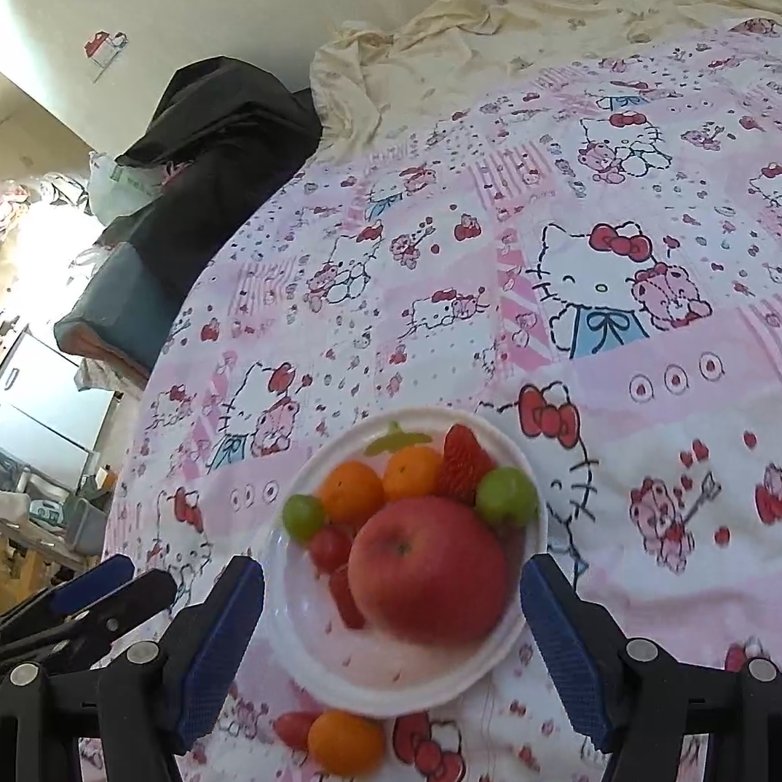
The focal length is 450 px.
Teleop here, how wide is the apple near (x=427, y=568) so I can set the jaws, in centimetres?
approximately 7.9 centimetres
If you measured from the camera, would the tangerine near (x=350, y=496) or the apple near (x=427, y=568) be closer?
the apple
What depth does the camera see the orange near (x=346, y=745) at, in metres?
approximately 0.202 metres
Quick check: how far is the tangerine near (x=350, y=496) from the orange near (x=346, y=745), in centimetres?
approximately 15.6 centimetres
